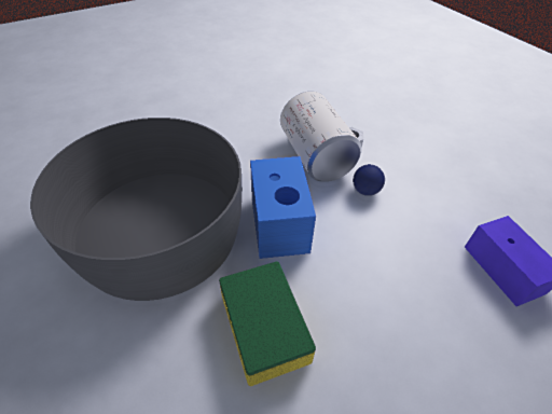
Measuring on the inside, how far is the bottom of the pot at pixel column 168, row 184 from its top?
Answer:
8.0 cm
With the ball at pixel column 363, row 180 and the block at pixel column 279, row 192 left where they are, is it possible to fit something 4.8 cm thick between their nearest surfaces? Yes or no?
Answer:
yes
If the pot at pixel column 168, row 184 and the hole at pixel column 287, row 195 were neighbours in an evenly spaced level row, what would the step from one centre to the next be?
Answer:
14.6 cm
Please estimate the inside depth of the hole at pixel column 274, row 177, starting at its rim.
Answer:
0.4 cm
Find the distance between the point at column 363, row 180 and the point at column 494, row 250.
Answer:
15.7 cm
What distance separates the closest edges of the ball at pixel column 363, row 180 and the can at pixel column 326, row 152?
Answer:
0.8 cm
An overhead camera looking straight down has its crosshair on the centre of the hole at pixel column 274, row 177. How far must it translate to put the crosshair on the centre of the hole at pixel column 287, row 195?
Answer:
3.1 cm
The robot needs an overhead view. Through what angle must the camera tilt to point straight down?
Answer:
42°
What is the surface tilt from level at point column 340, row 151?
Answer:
90°
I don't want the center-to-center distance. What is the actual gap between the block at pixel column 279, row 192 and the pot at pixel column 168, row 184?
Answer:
1.2 cm
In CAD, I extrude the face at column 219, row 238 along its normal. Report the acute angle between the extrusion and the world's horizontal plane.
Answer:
4°
